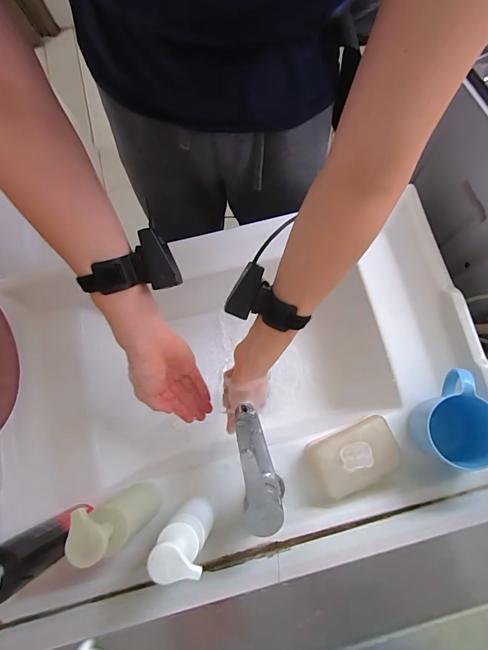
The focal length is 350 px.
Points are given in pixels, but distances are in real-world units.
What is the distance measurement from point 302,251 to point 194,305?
35.3cm

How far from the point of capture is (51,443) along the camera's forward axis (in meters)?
0.535

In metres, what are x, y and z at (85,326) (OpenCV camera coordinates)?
(-0.259, 0.002, 0.605)

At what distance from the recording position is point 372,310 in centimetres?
55.8

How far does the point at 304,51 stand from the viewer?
15.19 inches

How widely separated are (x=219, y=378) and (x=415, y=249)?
16.24 inches

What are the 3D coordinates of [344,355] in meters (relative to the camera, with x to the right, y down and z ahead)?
(0.180, 0.053, 0.600)

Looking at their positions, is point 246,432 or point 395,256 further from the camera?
point 395,256

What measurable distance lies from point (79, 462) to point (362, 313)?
49.4 centimetres

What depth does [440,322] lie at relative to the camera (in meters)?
0.512

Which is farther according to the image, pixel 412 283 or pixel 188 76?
pixel 412 283

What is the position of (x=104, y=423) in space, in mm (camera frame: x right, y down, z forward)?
(-217, 156, 577)

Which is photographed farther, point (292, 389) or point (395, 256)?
point (292, 389)

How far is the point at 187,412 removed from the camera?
1.715 ft

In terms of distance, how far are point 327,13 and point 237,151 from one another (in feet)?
0.663

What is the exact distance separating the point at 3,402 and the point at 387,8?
0.587 m

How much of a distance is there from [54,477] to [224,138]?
0.534 m

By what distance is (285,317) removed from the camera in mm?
410

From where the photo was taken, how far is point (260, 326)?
455 mm

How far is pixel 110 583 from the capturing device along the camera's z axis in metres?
0.461

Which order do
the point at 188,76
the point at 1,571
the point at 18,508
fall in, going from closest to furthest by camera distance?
the point at 1,571 → the point at 188,76 → the point at 18,508

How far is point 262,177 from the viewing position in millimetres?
556

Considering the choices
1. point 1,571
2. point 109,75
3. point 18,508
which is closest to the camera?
point 1,571
